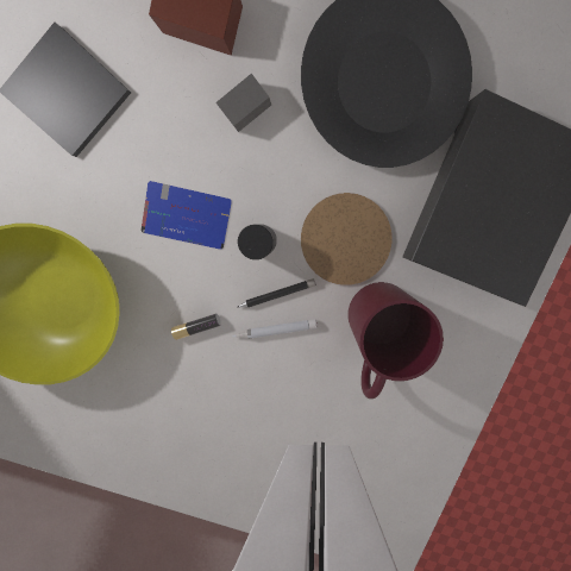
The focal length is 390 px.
1. Tell me whether the cylinder @ (x=257, y=242) is left or right of the end effector.
left
2. Should the hand be moved left or right to match up with the card @ (x=186, y=215)?
left
3. For the gripper to line up with the card @ (x=186, y=215), what vertical move in the gripper frame is needed?
6.5 centimetres up
4. In the wrist image, what vertical offset does the box @ (x=501, y=198) have from the end effector's pointing axis?
8.2 centimetres up
5. Is the pen @ (x=278, y=293) at a distance of less than 20 centimetres from the tips of the gripper fingers?
no
